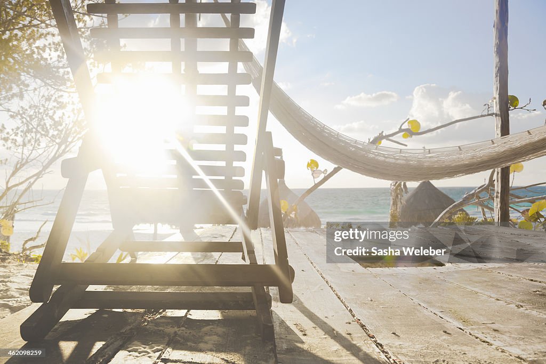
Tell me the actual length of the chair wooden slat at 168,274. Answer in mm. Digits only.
567

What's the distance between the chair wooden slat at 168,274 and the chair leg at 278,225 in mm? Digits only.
310

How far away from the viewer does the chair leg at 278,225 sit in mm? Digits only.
1201

